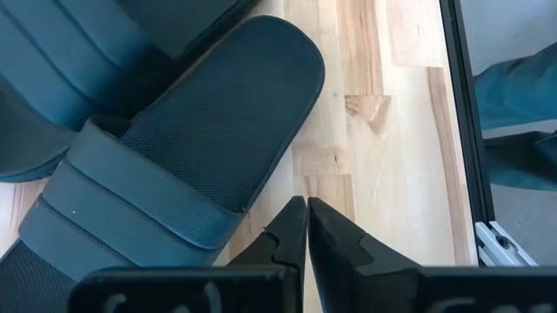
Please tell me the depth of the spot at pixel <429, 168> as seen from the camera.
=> ~0.236 meters.
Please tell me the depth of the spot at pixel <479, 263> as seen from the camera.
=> ~0.225 meters.
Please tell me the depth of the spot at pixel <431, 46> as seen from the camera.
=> ~0.252 meters.
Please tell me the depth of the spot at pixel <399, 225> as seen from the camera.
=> ~0.226 meters.
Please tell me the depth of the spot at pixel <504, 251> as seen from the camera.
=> ~0.211 meters.
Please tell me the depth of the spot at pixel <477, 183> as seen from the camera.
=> ~0.235 meters.
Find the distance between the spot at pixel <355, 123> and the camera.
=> ~0.233 meters.
